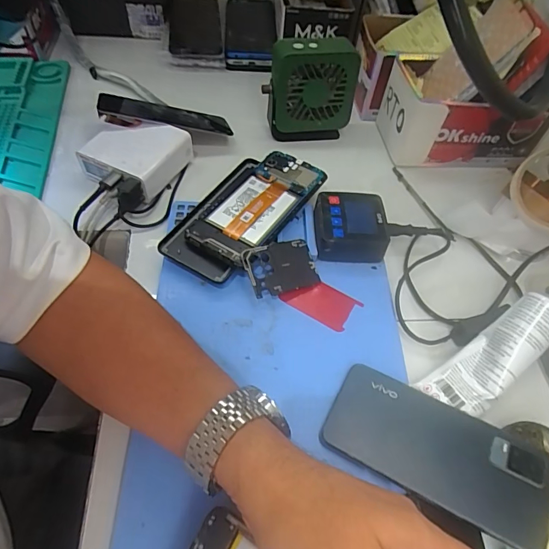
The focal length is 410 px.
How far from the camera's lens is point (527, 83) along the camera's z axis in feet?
1.44

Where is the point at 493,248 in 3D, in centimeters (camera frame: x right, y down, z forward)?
(23.5, -2.8, 44.1)

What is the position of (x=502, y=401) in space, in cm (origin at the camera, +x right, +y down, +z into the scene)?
(19.1, 10.6, 34.5)

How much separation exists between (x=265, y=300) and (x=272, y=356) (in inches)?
2.12

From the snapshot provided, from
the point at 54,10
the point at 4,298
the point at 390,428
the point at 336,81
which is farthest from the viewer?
the point at 54,10

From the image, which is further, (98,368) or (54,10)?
(54,10)

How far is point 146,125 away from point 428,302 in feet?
1.17

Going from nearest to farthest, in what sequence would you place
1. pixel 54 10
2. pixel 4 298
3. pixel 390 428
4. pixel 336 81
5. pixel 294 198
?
1. pixel 4 298
2. pixel 390 428
3. pixel 294 198
4. pixel 336 81
5. pixel 54 10

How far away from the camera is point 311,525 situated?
19.6 cm

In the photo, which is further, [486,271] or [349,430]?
[486,271]

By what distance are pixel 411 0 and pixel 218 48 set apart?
0.27 m

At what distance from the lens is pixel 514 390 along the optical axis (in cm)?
35.5

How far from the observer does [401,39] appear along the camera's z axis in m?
0.53

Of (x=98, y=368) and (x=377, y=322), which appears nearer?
(x=98, y=368)

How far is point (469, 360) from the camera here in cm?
34.8

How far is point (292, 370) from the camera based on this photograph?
347 mm

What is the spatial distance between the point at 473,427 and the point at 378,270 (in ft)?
0.53

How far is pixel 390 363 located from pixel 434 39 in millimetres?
402

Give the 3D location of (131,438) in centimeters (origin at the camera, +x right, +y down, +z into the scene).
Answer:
(-10.0, 11.5, 29.4)

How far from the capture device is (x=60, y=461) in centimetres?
48.1

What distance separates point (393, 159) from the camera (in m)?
0.51

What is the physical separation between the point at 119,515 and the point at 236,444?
0.388 ft

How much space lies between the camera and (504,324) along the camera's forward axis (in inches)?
13.73
